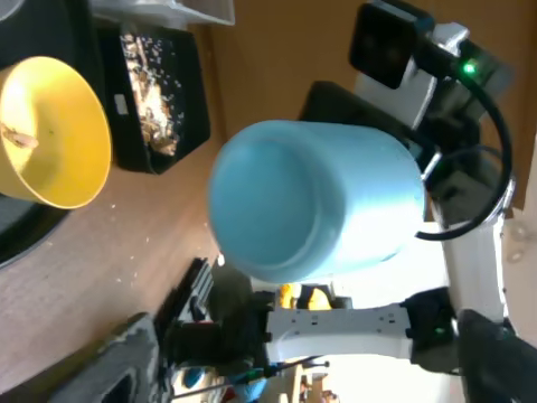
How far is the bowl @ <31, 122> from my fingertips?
34.3 cm

